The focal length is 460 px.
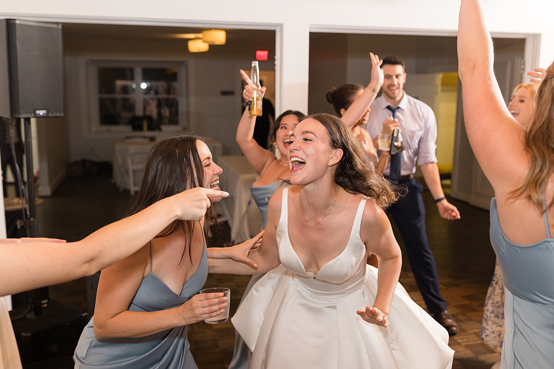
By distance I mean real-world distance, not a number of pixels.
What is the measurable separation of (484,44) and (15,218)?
3026 millimetres

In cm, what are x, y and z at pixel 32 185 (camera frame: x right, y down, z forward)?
(-144, 1, 271)

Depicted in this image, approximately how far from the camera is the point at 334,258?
71.5 inches

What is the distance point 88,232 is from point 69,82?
19.9 ft

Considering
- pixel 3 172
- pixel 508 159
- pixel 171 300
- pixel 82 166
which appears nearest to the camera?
pixel 508 159

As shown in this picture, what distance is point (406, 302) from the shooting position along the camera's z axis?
6.27 feet

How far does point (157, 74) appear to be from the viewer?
10.9m

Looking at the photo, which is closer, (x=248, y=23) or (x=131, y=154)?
(x=248, y=23)

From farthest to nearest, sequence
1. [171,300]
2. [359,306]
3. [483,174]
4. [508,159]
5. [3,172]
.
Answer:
[483,174]
[3,172]
[359,306]
[171,300]
[508,159]

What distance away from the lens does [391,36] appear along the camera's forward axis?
7530 mm

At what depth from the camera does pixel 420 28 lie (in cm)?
328

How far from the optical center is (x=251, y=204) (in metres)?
2.92

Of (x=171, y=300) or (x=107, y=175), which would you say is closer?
(x=171, y=300)

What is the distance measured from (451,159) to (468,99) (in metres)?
8.88

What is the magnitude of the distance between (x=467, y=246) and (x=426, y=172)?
2188mm

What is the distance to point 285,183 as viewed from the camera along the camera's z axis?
103 inches

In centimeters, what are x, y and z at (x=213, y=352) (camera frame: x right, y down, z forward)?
(-38, 100, 275)

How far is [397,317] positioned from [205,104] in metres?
9.36

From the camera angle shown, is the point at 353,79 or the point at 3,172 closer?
the point at 3,172

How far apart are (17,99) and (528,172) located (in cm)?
251

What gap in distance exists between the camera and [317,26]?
10.4 feet

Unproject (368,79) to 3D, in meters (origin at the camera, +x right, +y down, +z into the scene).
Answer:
(1.50, -1.72, 7.53)

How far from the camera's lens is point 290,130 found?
8.79 ft
